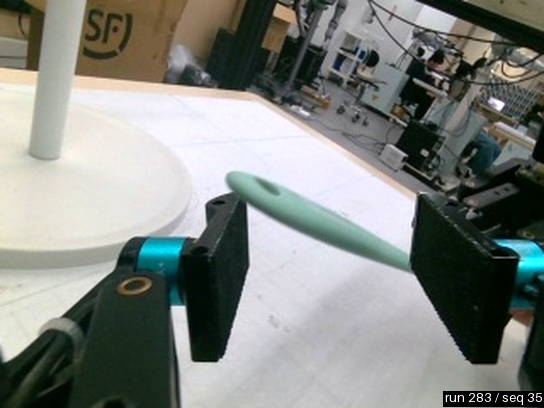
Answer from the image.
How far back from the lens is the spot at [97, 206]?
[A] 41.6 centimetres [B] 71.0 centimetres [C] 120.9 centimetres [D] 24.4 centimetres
[D] 24.4 centimetres

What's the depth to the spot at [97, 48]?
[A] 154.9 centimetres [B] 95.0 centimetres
[A] 154.9 centimetres

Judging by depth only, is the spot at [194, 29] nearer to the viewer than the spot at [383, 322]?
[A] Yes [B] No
[B] No

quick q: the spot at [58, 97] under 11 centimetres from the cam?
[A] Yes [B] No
[B] No

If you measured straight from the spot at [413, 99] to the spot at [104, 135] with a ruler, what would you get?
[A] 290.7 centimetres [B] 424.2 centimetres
[B] 424.2 centimetres

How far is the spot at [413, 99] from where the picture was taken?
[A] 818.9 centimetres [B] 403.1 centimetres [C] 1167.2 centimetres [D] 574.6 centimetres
[B] 403.1 centimetres

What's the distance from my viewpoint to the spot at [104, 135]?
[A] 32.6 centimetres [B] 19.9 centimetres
[A] 32.6 centimetres

